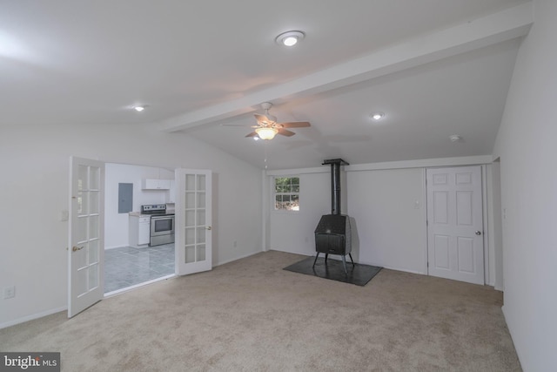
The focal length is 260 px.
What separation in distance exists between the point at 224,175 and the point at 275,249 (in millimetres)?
2407

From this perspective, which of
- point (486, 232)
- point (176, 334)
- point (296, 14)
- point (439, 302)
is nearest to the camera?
point (296, 14)

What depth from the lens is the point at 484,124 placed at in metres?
3.29

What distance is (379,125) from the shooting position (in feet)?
12.1

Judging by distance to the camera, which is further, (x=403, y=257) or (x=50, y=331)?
(x=403, y=257)

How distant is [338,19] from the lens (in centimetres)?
168

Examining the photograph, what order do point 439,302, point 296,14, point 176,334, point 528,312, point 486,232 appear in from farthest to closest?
point 486,232 → point 439,302 → point 176,334 → point 528,312 → point 296,14

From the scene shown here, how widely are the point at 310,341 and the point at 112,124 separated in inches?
154

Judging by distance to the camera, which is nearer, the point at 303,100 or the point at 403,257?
the point at 303,100

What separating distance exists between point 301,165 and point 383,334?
3839 millimetres

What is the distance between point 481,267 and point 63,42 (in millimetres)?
5810

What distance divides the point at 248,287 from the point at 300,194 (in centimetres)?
274

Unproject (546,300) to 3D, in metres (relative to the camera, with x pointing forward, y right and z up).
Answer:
(1.60, 1.64, -0.70)

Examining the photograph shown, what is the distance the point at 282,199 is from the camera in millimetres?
6707

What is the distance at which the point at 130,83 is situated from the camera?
2381 millimetres

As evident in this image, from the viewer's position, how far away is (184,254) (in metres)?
4.75

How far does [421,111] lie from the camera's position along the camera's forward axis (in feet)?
10.4

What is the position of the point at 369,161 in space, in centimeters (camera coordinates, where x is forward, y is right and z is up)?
(520, 180, 48)

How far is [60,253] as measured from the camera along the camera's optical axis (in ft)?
11.1

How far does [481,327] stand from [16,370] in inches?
181

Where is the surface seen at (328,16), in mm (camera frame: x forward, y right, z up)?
(1627, 310, 1052)

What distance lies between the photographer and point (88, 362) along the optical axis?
2340 mm

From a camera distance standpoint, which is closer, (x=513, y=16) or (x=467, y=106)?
(x=513, y=16)
